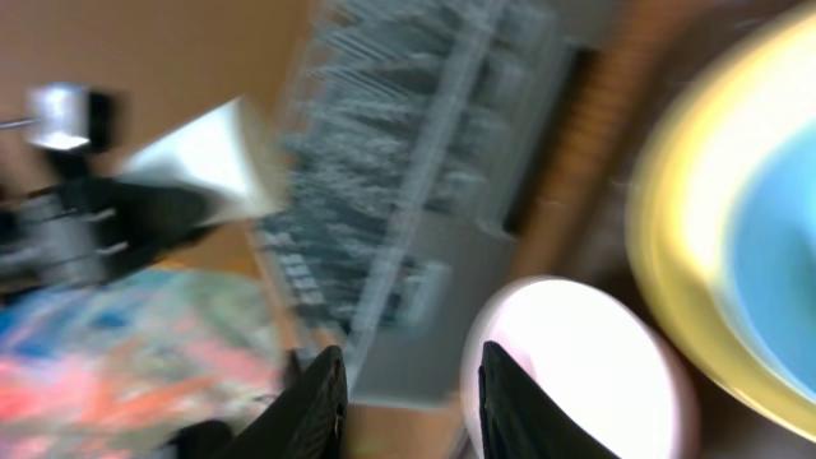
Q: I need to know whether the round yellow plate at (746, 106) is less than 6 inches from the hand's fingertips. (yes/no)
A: no
